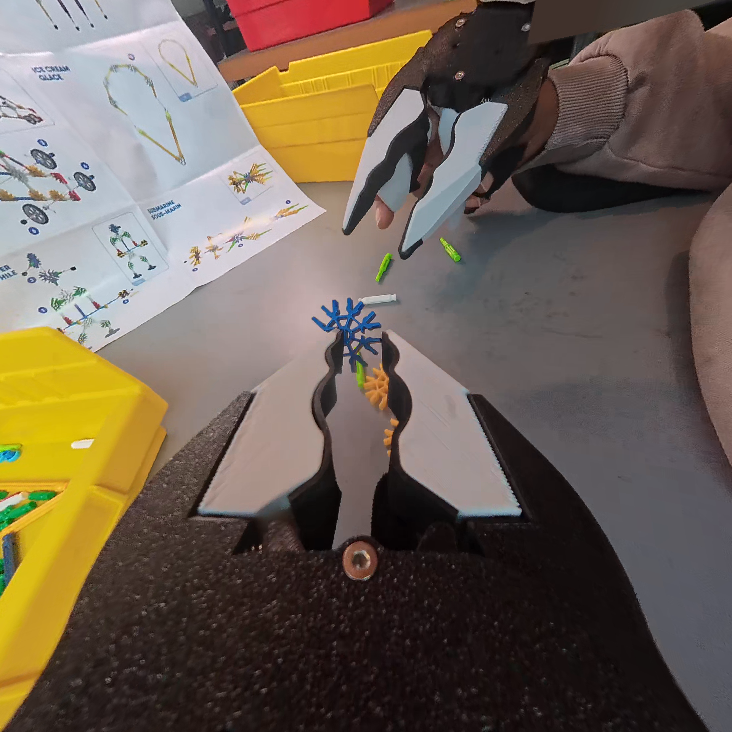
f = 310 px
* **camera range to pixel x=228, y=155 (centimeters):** 40.4
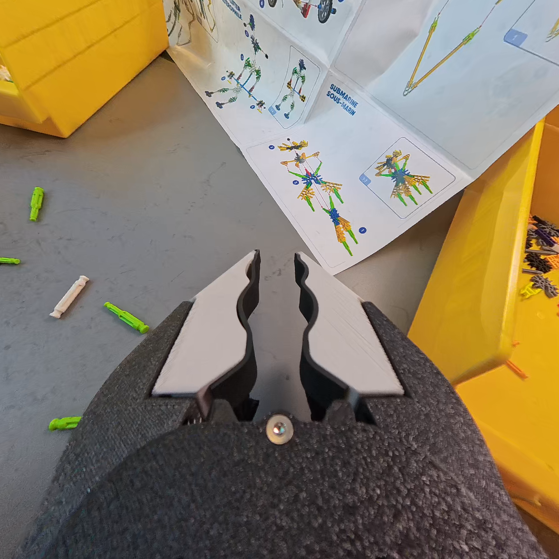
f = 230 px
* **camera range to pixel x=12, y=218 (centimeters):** 20.3
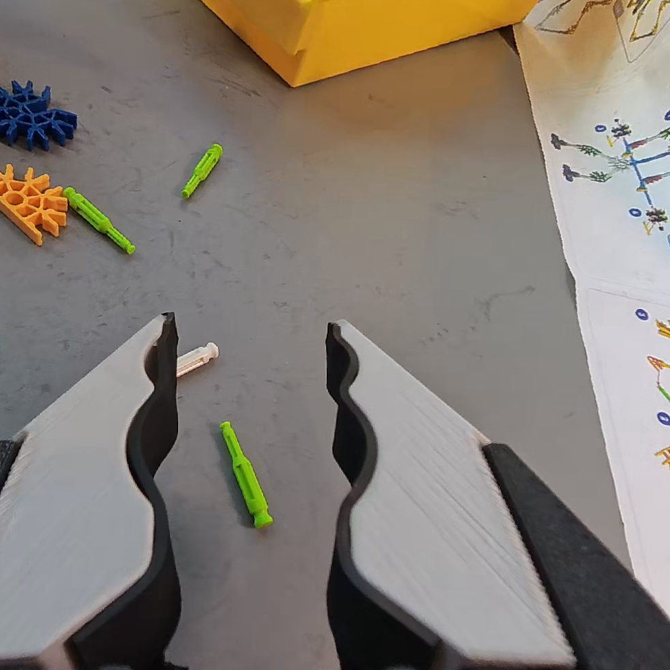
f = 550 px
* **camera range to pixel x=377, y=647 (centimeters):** 6.9
